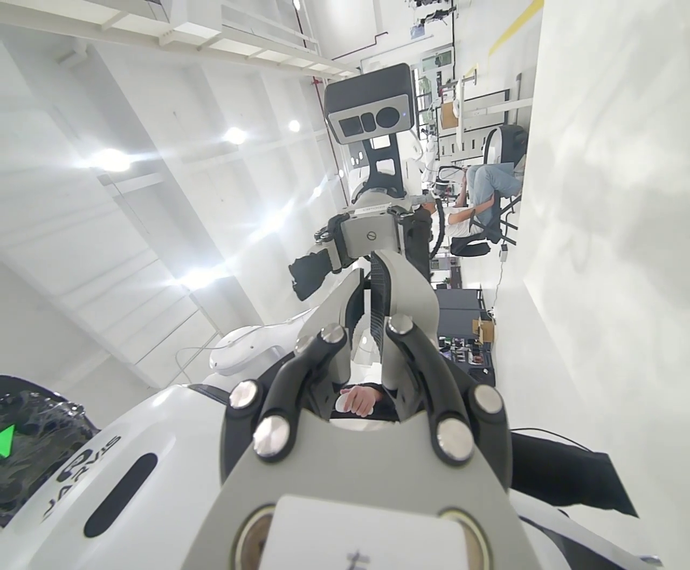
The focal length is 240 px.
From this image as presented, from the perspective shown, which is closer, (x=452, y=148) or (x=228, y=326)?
(x=452, y=148)

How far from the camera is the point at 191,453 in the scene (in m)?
0.312

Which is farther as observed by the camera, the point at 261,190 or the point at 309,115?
the point at 309,115

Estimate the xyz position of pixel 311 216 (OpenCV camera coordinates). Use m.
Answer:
(-1.287, -1.185, 5.738)

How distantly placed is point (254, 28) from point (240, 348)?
595.7 cm

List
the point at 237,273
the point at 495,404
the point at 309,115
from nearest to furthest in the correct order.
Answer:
the point at 495,404, the point at 237,273, the point at 309,115

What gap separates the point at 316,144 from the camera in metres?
5.858

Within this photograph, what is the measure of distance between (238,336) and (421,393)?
55.8 centimetres

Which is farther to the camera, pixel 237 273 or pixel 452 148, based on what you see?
pixel 237 273

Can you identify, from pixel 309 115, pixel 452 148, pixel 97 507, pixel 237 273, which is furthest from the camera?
pixel 309 115

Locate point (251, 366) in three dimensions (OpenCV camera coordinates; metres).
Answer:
(-0.235, 0.205, 0.491)

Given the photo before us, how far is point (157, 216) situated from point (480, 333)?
542.4cm

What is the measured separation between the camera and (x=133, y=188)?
3.249 metres

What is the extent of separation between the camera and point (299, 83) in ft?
18.096

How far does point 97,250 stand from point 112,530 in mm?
4109

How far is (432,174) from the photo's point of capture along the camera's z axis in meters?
2.759

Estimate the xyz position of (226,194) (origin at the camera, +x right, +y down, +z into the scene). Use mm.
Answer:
(-2344, -1204, 4013)

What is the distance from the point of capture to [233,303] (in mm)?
4461

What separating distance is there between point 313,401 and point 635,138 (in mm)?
243

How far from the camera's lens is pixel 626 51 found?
16.0 centimetres

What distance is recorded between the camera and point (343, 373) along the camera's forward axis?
0.280 ft

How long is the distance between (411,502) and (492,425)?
1.04 inches

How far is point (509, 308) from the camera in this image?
124.96 inches
